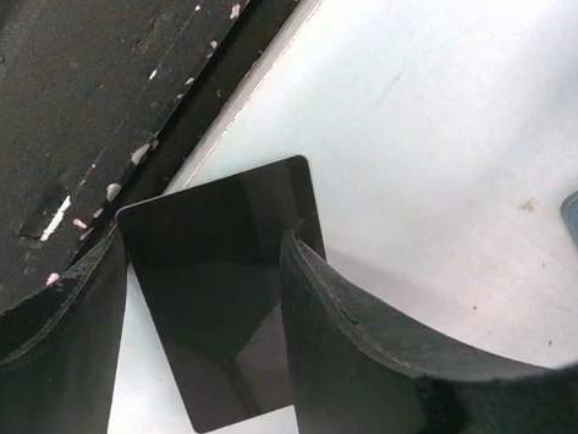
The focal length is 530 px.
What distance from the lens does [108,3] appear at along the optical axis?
0.114 meters

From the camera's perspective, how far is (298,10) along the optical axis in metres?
0.131

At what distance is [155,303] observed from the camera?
0.498 ft

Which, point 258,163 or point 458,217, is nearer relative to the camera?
point 258,163

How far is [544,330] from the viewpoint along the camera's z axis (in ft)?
0.620

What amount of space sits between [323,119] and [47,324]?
0.088 meters

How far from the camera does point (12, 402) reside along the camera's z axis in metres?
0.057

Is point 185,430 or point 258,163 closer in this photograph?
point 258,163

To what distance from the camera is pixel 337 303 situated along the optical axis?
3.93 inches

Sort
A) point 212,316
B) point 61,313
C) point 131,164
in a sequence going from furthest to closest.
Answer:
point 212,316, point 131,164, point 61,313

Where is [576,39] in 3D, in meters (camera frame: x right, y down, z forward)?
(0.074, -0.046, 0.146)

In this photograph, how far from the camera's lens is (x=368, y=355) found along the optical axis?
0.076m

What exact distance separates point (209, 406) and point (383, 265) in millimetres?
72

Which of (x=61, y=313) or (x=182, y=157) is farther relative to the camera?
(x=182, y=157)

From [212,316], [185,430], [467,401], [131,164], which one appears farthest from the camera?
[185,430]

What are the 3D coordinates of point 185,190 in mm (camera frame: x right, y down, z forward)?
(-28, -7, 140)

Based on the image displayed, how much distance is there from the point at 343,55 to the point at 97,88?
0.205 feet

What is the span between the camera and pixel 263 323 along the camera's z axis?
0.163 m

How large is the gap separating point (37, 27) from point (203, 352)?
104 millimetres

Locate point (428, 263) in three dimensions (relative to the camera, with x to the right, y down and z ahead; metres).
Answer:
(0.041, 0.014, 0.168)

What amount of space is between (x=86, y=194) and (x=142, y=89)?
0.032 metres

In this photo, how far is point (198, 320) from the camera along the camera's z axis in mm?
158

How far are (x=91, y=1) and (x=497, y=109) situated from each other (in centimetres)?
10.9
